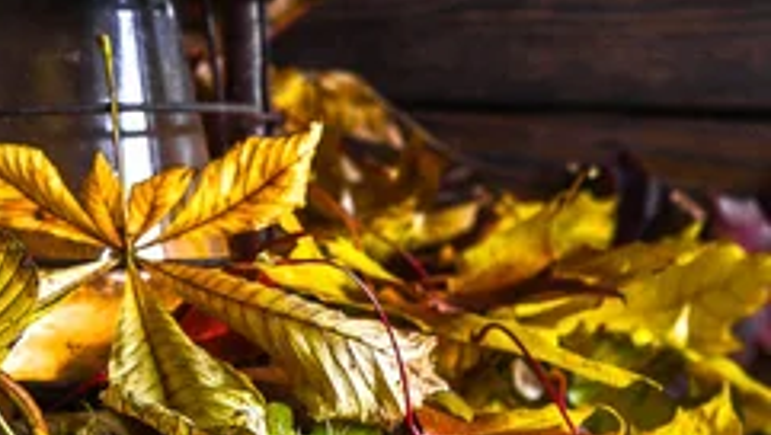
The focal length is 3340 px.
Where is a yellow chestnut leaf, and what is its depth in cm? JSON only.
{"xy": [315, 343], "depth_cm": 78.1}
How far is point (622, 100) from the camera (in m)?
1.10
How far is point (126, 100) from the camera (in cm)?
87.7
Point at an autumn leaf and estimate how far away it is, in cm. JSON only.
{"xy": [225, 295], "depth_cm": 79.3}
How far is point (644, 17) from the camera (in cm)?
110.0
